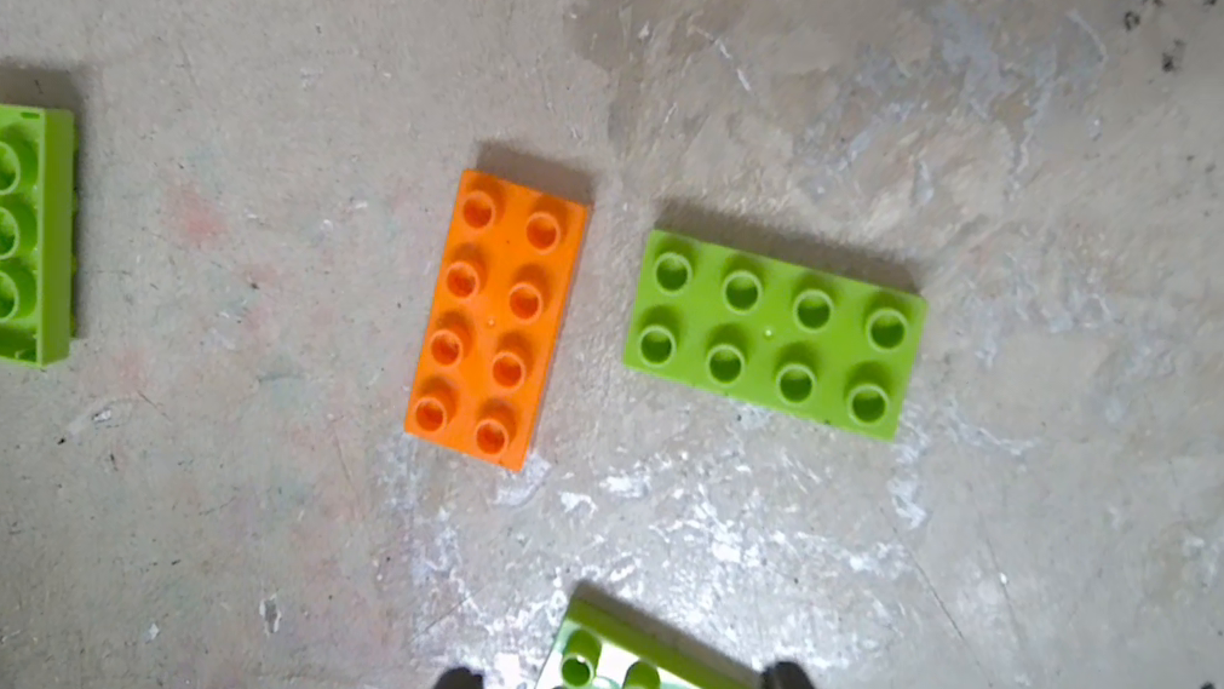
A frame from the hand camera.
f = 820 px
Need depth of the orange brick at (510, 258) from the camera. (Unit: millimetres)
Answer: 196 millimetres
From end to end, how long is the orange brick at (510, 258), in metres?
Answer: 0.06 metres
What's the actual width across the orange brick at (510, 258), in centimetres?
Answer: 3 centimetres
